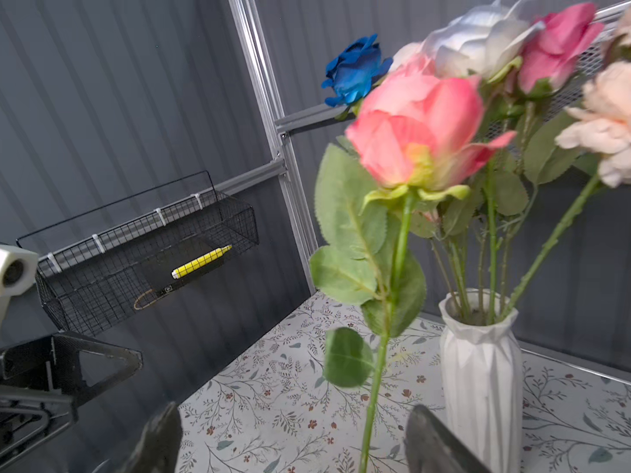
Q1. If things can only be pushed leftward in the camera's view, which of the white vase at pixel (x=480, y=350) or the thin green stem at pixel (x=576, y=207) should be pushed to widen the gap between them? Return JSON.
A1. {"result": "the white vase"}

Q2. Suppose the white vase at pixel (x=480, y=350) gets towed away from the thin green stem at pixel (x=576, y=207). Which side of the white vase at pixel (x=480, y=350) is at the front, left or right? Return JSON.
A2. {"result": "left"}

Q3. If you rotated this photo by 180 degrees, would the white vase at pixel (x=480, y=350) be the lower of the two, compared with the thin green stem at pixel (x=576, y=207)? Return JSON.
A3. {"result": "no"}

